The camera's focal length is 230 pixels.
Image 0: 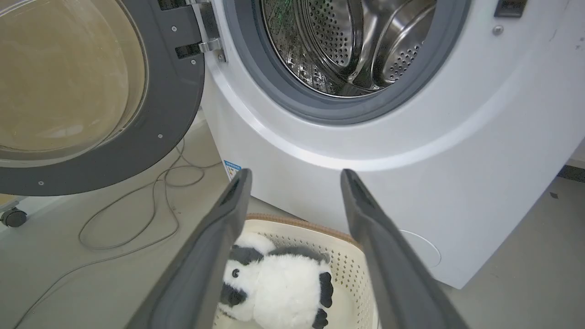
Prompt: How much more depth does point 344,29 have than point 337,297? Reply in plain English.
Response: From the viewpoint, point 344,29 is farther than point 337,297 by approximately 193 mm.

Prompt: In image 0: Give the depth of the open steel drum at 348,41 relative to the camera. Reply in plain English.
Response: The z-distance from the camera to the open steel drum at 348,41 is 639 mm.

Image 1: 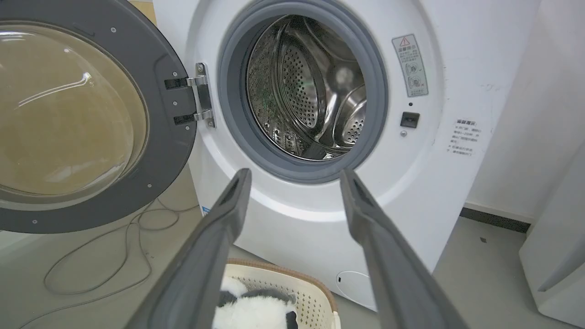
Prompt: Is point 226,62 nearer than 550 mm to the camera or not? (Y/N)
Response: Y

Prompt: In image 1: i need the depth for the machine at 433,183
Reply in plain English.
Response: The machine at 433,183 sits 327 mm from the camera.

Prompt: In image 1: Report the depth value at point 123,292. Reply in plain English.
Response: The camera sees point 123,292 at a depth of 592 mm.

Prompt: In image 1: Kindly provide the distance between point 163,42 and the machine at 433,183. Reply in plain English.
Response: The segment joining point 163,42 and the machine at 433,183 has a length of 514 mm.

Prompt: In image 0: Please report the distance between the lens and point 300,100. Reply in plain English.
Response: The camera is separated from point 300,100 by 405 mm.

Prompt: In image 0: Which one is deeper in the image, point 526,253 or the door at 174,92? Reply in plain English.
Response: Out of the door at 174,92 and point 526,253, the one further from the camera is point 526,253.

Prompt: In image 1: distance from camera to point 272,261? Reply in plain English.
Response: From the lens, point 272,261 is about 624 mm away.

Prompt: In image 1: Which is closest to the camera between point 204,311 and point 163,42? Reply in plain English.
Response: Weighing point 204,311 against point 163,42 for camera distance, the nearer is point 204,311.

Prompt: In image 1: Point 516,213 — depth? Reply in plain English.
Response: Point 516,213 appears at a camera distance of 722 mm.

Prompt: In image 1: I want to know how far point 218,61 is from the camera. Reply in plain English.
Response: Point 218,61 is at a depth of 447 mm.

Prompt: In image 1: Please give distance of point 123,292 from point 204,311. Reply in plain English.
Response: In the real scene, point 123,292 and point 204,311 are separated by 756 mm, point to point.

